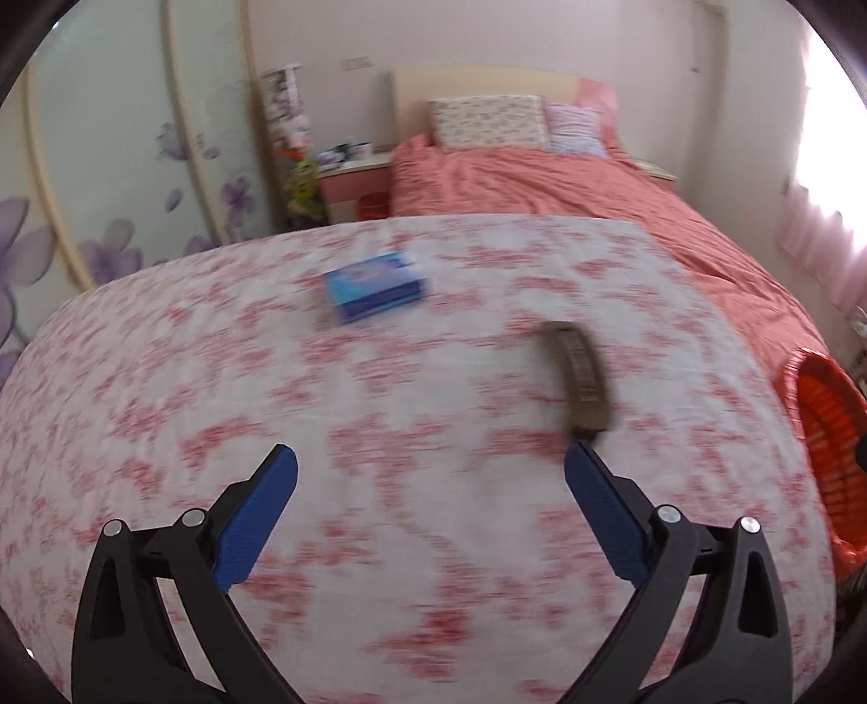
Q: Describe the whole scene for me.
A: A gripper with two blue-padded fingers reaches over a surface covered in a white cloth with a red pattern, where a small box and a dark, curved object are lying. Behind it is a bedroom with a bed in pinkish-red bedding, pillows and a pale headboard. There are panels with purple flowers on the left and a bright window on the right.
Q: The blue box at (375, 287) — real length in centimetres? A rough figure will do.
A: ~7cm
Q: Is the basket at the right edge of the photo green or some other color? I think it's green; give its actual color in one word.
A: Red
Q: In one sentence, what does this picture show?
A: It shows a gripper's view of a cloth-covered surface with a couple of small objects on it, in a bedroom with a bed in the background.
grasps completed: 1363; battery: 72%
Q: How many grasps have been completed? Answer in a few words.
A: 1363 grasps
